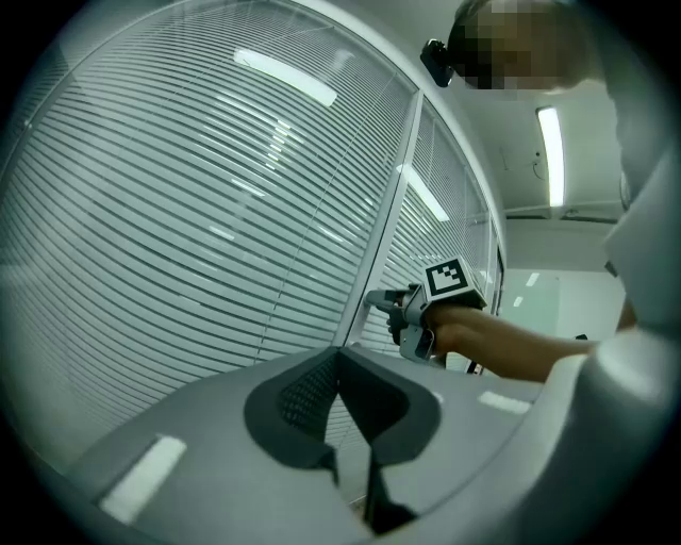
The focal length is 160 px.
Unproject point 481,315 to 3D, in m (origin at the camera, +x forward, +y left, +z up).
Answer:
(0.159, -0.176, -0.057)

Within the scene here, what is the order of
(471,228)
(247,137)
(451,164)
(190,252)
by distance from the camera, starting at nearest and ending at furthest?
(190,252), (247,137), (451,164), (471,228)

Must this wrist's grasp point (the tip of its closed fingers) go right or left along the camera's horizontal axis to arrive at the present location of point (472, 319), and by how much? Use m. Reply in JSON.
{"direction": "right", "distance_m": 0.156}

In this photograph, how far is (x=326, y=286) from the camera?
32.4cm

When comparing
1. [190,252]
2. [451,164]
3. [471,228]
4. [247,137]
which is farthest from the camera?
[471,228]

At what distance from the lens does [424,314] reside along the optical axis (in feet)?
0.662

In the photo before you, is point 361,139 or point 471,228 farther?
point 471,228

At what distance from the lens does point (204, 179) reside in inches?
7.66

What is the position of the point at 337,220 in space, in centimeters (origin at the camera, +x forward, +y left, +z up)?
(33.5, 0.6, 10.7)

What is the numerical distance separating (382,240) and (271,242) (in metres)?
0.239

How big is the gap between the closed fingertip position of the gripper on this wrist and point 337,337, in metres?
0.238

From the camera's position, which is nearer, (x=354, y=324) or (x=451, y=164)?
(x=354, y=324)

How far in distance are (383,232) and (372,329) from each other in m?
0.243

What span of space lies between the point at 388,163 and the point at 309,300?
1.457 ft

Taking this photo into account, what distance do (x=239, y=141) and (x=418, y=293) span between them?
1.317 feet

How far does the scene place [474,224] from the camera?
84.7cm

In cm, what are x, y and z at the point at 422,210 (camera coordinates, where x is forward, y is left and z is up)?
(50.7, -28.8, 21.2)

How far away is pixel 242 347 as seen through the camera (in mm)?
232

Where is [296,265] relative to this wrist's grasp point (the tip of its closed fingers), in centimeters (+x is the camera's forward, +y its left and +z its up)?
(18.0, 9.0, 6.3)

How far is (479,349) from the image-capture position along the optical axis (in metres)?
0.142

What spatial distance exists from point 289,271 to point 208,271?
13.7cm

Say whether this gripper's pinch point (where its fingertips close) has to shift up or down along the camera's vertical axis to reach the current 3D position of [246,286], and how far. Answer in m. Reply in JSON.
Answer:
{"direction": "up", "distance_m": 0.026}

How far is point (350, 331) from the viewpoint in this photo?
0.320 metres

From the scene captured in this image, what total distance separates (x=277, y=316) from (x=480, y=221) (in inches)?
55.94

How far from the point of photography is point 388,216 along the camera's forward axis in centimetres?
37.4

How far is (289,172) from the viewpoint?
0.274 metres

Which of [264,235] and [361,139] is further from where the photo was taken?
[361,139]
